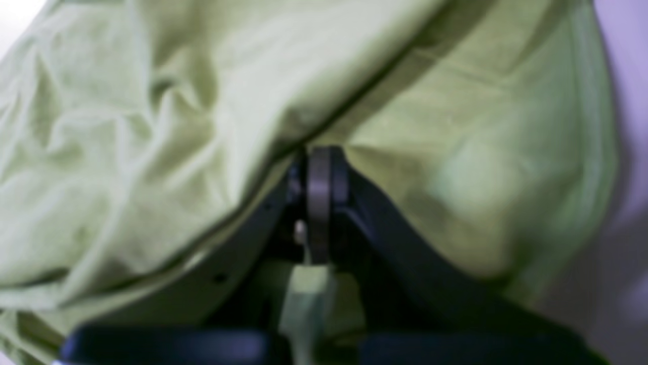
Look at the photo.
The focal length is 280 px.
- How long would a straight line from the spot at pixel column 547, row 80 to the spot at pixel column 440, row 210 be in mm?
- 64 mm
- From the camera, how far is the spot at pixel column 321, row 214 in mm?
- 90 mm
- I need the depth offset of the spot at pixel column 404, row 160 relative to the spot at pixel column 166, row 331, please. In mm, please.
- 73 mm
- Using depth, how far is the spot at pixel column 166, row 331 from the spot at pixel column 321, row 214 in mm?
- 56 mm
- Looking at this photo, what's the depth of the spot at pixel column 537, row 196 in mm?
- 100 mm
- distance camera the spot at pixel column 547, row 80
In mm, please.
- 106 mm
